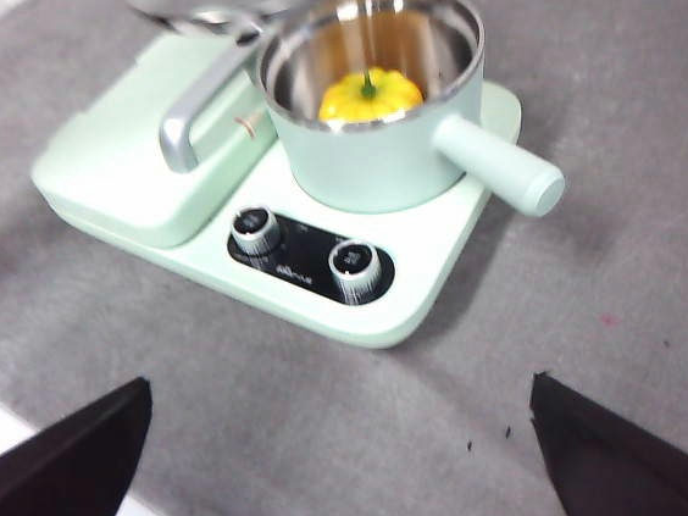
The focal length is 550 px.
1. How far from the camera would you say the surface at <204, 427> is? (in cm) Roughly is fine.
about 39 centimetres
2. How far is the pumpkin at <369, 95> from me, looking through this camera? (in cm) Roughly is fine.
about 40 centimetres
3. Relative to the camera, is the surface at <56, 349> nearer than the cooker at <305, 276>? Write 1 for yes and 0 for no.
0
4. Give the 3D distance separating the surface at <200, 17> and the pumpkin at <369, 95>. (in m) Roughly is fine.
about 0.25 metres
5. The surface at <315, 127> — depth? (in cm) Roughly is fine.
about 35 centimetres
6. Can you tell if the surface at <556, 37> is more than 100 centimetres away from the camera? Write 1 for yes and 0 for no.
0
